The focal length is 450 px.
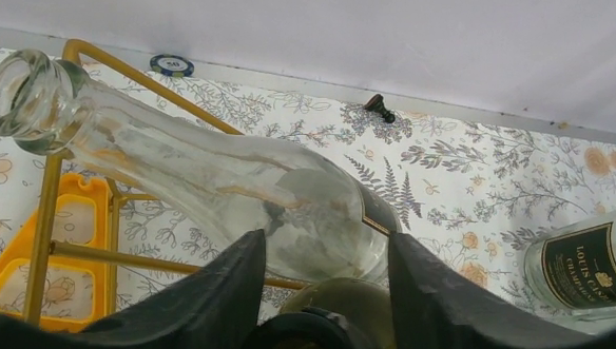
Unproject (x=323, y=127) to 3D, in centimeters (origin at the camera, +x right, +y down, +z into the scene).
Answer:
(1.6, -4.7, 45.5)

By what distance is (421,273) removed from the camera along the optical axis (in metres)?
0.10

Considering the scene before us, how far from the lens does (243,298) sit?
0.331ft

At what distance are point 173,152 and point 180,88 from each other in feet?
0.87

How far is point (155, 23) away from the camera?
1.344 ft

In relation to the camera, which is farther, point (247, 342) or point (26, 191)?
point (26, 191)

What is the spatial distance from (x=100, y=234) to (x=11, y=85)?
235 mm

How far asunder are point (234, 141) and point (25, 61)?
9.4 cm

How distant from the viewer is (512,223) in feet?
1.57

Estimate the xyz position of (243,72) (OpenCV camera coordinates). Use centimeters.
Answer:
(-6.4, -10.1, 45.8)

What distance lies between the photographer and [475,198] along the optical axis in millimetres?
476

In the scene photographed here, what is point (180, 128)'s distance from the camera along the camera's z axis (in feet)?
0.62

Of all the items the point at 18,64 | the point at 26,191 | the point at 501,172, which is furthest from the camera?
the point at 501,172

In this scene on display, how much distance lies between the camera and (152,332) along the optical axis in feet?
0.23

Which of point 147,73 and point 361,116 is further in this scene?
point 361,116

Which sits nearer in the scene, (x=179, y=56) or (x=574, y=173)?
(x=179, y=56)

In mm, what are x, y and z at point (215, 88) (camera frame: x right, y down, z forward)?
(-86, -81, 437)

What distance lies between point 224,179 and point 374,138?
28.6 centimetres

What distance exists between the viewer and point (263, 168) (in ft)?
0.74

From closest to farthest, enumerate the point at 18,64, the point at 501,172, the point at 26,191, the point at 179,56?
the point at 18,64 < the point at 26,191 < the point at 179,56 < the point at 501,172

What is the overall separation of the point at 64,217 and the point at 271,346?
0.32m

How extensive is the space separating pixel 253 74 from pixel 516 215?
319 mm

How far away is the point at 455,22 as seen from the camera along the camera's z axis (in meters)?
0.40
